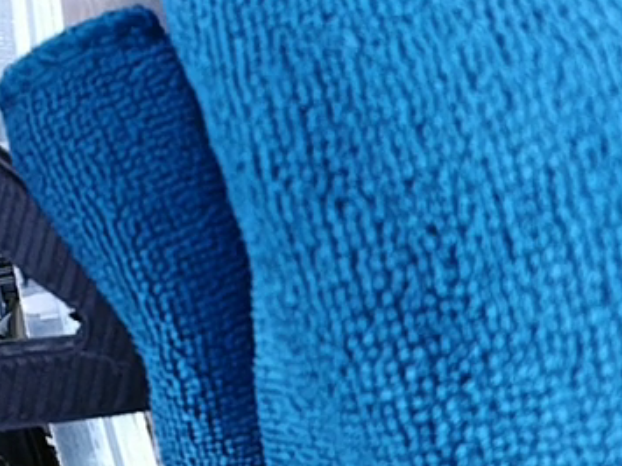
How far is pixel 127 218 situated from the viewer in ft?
0.211

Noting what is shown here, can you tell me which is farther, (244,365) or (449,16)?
(244,365)

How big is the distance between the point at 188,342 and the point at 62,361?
2.1 centimetres

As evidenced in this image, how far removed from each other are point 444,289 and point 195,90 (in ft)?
0.106

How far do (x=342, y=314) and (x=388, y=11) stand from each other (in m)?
0.027

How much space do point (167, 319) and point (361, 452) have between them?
0.087ft

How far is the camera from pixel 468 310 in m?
0.047

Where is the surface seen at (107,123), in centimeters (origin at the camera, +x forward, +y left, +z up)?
(6.2, 2.2, 1.2)

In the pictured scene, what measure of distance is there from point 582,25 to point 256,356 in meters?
0.048

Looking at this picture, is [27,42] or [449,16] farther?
[27,42]

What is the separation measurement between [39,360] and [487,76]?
0.064m

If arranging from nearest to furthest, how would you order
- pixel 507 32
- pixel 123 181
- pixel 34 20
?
pixel 507 32 → pixel 123 181 → pixel 34 20

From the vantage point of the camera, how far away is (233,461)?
0.225 ft

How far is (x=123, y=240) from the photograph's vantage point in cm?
6.5

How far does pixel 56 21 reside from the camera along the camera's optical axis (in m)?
0.214

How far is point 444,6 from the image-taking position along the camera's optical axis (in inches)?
1.71

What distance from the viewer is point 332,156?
0.053m

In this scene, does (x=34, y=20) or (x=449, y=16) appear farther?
(x=34, y=20)

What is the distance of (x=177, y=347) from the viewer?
0.066m

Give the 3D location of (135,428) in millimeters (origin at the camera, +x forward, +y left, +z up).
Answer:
(204, 64, -71)

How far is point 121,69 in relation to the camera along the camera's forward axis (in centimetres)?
6.0

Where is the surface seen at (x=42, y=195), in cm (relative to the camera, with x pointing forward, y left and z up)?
(6.6, 3.2, 0.5)

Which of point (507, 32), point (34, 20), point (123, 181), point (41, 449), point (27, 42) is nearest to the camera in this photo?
point (507, 32)
